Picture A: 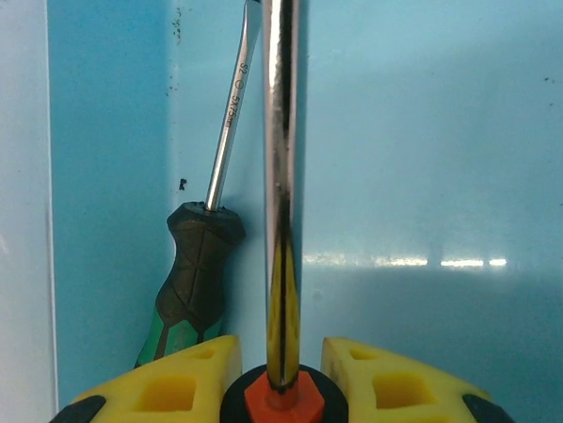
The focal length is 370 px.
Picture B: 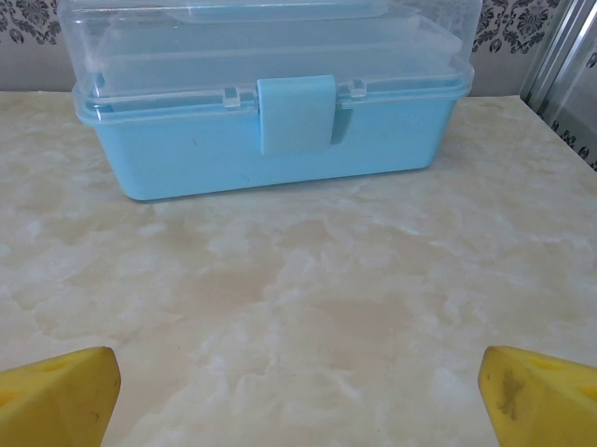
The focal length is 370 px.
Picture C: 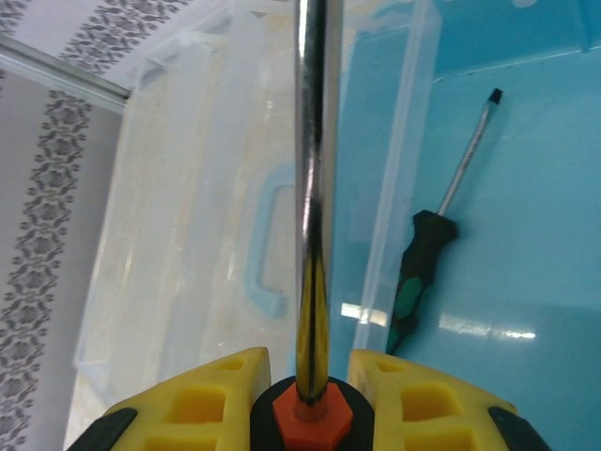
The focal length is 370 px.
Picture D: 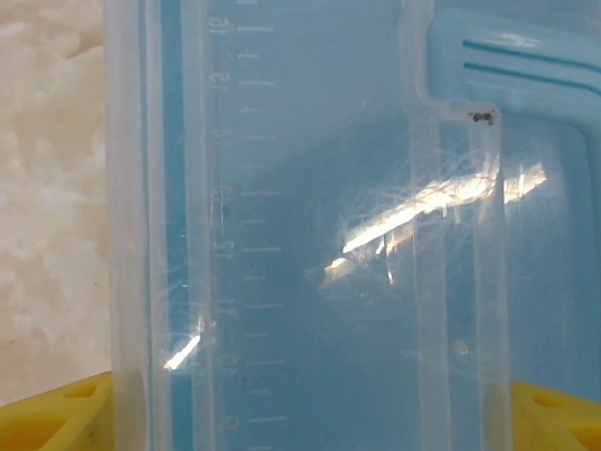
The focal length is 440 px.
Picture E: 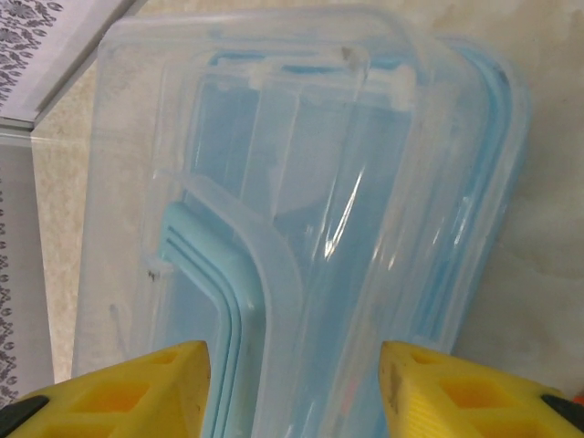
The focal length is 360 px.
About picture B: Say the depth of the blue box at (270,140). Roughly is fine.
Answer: about 24 centimetres
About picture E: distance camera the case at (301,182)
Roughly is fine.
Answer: about 23 centimetres
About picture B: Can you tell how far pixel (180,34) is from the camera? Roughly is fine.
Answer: about 20 centimetres
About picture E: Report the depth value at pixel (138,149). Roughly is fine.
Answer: about 38 centimetres
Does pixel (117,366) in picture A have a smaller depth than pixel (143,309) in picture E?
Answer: yep
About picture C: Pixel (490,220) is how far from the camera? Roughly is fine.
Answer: about 21 centimetres
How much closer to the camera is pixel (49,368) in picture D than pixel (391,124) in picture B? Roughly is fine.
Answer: 5 centimetres
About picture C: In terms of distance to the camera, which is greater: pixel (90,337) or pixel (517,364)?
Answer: pixel (90,337)
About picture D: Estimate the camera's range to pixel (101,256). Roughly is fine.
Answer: about 22 centimetres
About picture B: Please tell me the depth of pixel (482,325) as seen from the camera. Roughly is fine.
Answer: about 20 centimetres
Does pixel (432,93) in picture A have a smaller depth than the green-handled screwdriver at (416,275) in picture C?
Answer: yep
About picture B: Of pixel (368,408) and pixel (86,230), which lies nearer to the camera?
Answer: pixel (368,408)
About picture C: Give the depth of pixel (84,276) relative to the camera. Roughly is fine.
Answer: about 68 centimetres
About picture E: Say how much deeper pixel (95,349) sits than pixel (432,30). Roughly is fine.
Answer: about 30 centimetres
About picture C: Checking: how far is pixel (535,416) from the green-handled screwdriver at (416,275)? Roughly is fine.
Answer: about 9 centimetres
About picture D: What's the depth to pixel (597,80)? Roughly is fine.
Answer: about 21 centimetres
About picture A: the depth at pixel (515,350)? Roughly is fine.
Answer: about 9 centimetres
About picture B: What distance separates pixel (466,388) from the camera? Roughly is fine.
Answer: about 18 centimetres
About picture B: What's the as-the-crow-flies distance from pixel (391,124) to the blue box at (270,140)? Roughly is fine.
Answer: about 9 centimetres
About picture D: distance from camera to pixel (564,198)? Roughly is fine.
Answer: about 21 centimetres
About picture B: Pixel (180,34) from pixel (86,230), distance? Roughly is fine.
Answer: about 14 centimetres
